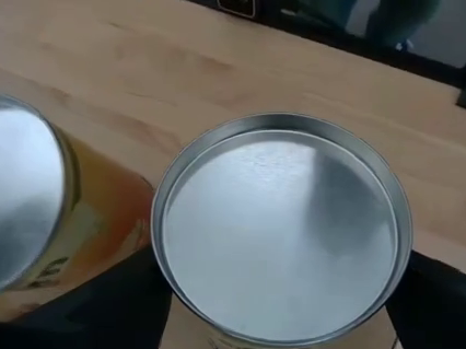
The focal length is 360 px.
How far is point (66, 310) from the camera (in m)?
0.062
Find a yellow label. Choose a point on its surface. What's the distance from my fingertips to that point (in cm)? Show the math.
Where the fingertips would meet: at (284, 260), depth ≈ 11.0 cm
Yellow label: at (82, 223), depth ≈ 12.8 cm
Ahead = object depth - fingertip depth = 12.8 - 11.0 = 1.8 cm
Right of the fingertips ≈ -7.2 cm
Down from the fingertips ≈ -1.0 cm
Total distance = √(ahead² + right² + down²) = √(1.8² + (-7.2)² + (-1.0)²) = 7.5 cm
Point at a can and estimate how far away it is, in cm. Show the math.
Location: (282, 221)
Edges: (207, 132), (354, 327)
Size in the image = √((354 - 207)² + (327 - 132)²) = 244 px
Real size ≈ 6.8 cm
Depth = focal length · real size / size in the image = 360 · 6.8 / 244 = 10.0 cm
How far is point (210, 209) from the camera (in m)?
0.099
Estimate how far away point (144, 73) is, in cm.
39.3
